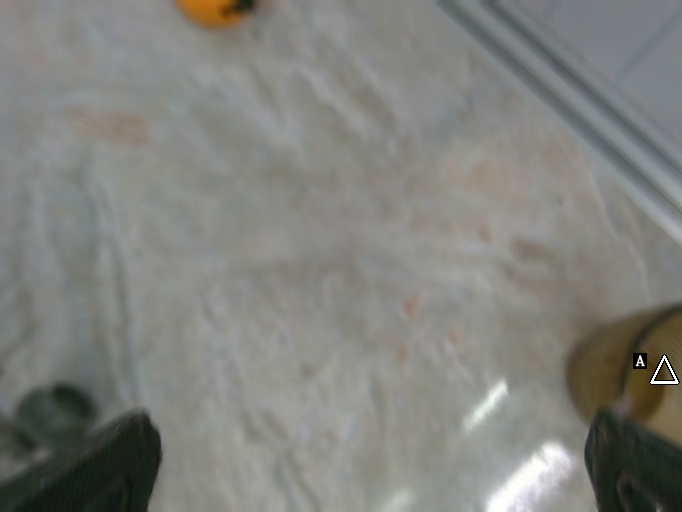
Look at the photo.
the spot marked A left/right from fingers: 15 centimeters right.
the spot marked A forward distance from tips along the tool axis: 11 centimeters.
